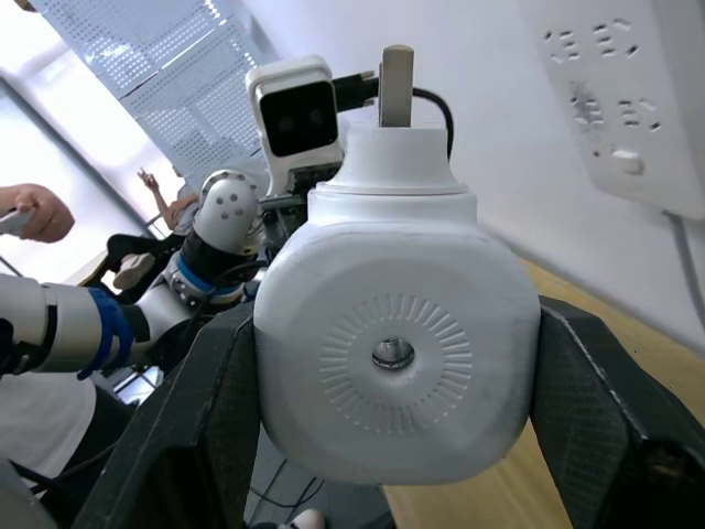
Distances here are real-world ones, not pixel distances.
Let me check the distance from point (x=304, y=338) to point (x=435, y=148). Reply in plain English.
The estimated distance from point (x=435, y=148) to point (x=304, y=338) is 46mm.

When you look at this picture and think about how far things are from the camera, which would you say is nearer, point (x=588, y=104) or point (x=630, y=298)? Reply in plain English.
For point (x=588, y=104) versus point (x=630, y=298), closer to the camera is point (x=588, y=104).

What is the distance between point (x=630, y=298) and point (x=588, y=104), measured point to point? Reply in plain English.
A string stretched from point (x=630, y=298) to point (x=588, y=104) would measure 226mm.

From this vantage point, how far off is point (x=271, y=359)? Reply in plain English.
Measured from the camera, point (x=271, y=359) is 85mm away.

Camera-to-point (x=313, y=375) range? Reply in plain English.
Point (x=313, y=375) sits 85mm from the camera.

